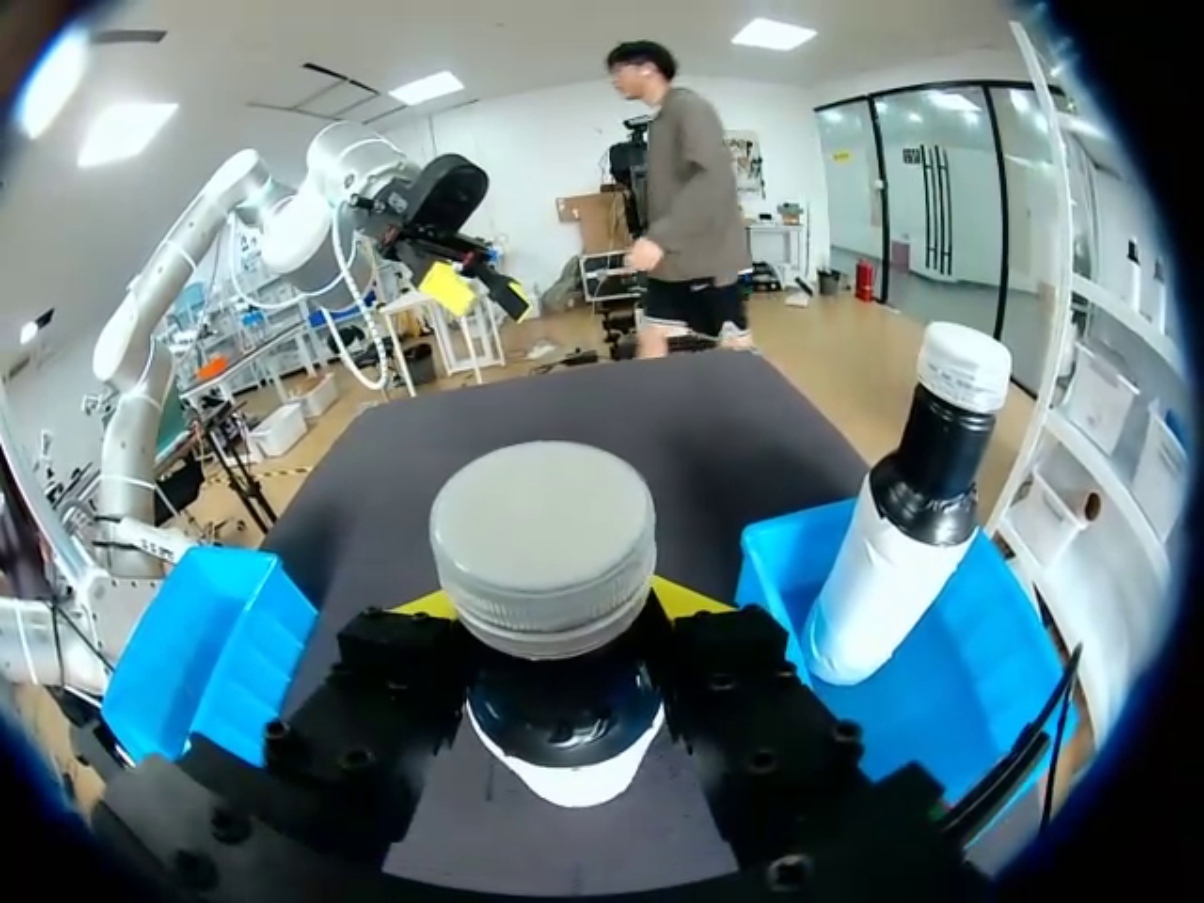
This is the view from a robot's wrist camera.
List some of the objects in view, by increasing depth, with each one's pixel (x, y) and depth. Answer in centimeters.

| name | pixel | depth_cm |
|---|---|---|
| white storage bin | [285, 427] | 222.6 |
| white storage bin | [313, 403] | 258.0 |
| white table | [478, 328] | 284.9 |
| red fire extinguisher | [864, 283] | 302.5 |
| cardboard box | [601, 217] | 337.4 |
| white table | [779, 245] | 365.0 |

